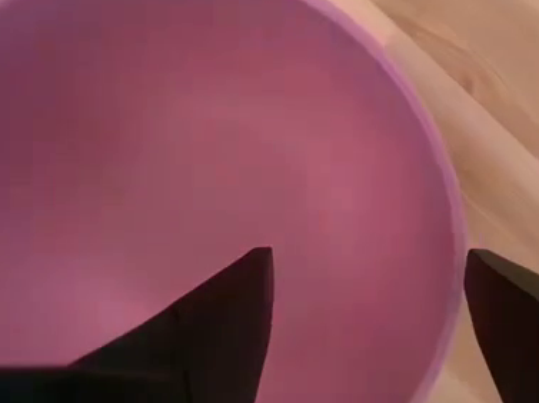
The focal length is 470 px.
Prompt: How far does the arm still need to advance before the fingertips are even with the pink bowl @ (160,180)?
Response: 8 cm

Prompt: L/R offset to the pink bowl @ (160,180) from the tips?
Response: Left: 8 cm

